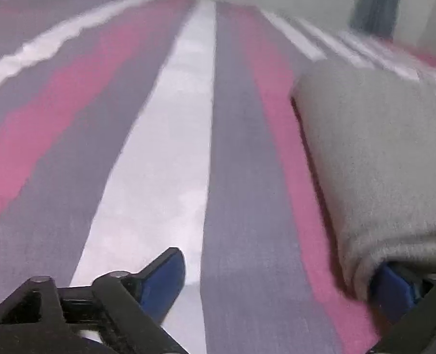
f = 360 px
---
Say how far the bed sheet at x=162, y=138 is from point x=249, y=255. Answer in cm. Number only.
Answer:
11.7
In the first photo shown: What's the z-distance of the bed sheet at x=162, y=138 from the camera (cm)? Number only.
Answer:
24.4
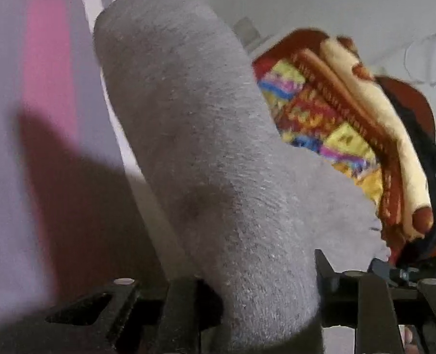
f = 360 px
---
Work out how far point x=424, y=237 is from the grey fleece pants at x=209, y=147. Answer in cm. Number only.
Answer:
86.3
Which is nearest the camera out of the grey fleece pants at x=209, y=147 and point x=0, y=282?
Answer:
grey fleece pants at x=209, y=147
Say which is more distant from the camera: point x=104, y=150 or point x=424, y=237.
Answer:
point x=424, y=237
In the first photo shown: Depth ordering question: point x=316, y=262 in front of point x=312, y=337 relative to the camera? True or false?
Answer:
false
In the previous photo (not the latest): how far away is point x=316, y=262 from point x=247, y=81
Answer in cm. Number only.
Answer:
26.5
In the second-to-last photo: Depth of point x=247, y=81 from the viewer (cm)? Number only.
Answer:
38.3
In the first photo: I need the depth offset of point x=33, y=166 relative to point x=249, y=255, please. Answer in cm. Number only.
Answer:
3.1
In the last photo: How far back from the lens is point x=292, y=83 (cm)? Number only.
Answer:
103.4
